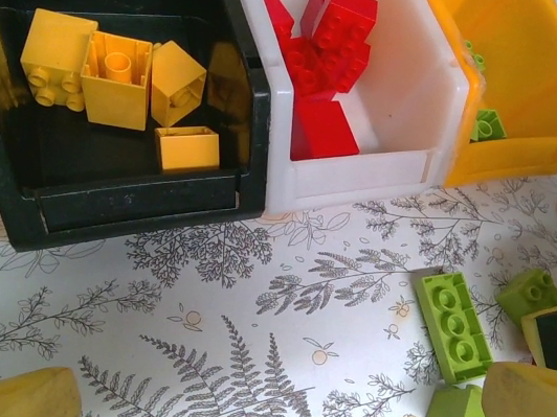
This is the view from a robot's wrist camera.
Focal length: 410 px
[request] Suppose the picture is mirrored top-to-bottom. Is the orange lego @ [53, 53] then to the left or right of the green lego @ [453, 327]?
[reply] left
[request] To find the orange lego @ [53, 53] in the image after spotting the green lego @ [453, 327], should I look left or right?
[reply] left
